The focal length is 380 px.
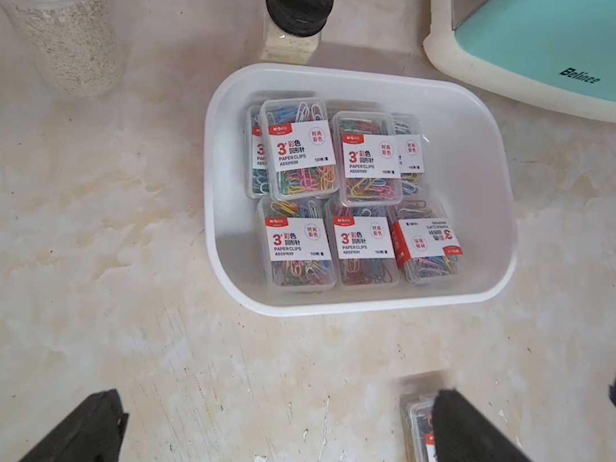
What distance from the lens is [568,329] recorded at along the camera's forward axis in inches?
15.66

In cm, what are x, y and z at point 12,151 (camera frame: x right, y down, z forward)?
(-21.3, -5.3, 24.7)

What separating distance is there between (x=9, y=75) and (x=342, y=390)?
0.339 meters

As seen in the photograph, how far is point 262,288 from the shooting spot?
26.2 cm

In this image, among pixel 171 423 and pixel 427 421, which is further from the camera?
pixel 427 421

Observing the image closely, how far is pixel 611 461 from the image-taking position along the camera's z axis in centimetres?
39.4

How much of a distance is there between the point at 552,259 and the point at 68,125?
1.475 feet

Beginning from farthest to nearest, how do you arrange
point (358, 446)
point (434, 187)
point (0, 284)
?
point (434, 187) > point (358, 446) > point (0, 284)

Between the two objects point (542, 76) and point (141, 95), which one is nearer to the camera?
point (141, 95)

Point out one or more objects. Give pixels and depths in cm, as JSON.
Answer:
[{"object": "loose case", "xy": [415, 422], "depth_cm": 31.3}, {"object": "white storage box", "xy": [228, 202], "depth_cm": 29.5}, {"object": "small black-lidded jar", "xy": [299, 9], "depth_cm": 22.7}]

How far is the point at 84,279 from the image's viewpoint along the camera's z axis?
257mm

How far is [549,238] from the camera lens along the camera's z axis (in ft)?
1.329

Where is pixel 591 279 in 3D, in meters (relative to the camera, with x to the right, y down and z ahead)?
(0.278, 0.043, 0.416)

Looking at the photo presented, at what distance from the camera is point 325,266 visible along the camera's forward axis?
281mm

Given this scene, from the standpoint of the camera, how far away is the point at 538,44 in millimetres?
346

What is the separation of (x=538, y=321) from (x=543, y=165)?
147 mm

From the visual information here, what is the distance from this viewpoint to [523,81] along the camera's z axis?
39.2 cm

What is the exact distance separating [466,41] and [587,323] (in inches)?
11.03
